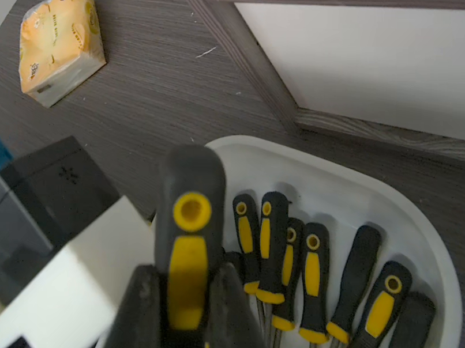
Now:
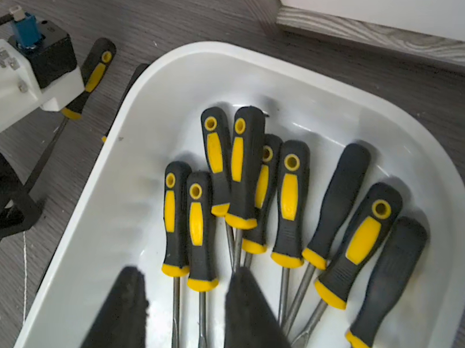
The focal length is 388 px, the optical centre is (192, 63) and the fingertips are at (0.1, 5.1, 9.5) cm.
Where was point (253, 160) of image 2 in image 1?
[279, 240]
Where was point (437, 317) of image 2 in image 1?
out of view
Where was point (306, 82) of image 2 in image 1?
[322, 169]
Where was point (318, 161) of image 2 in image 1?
[335, 241]
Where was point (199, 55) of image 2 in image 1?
[228, 147]
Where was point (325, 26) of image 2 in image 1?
[335, 125]
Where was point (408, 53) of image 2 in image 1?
[404, 146]
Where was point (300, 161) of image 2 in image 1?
[320, 241]
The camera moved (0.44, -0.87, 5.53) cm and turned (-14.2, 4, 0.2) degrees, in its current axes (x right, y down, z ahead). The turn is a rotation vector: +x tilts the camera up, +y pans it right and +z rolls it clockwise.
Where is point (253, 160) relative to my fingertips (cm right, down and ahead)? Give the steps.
In image 1: (279, 240)
Lens distortion: small, but non-square pixels can throw off triangulation
Depth ≈ 20.9 cm
Right of the camera ≈ 3.3 cm
Down from the camera ≈ 4.9 cm
Offset = (right, down, depth) - fingertips = (3.3, 4.9, 20.9) - (0.1, 5.1, 9.5) = (3.2, -0.2, 11.4) cm
Would the fingertips close on that exact spot? no
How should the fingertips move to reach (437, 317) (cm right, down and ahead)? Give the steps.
In image 1: out of view, so can't triangulate
Depth ≈ 13.0 cm
Right of the camera ≈ 8.3 cm
Down from the camera ≈ 8.0 cm
Offset = (right, down, depth) - fingertips = (8.3, 8.0, 13.0) - (0.1, 5.1, 9.5) = (8.2, 2.9, 3.5) cm
Would the fingertips close on that exact spot? no
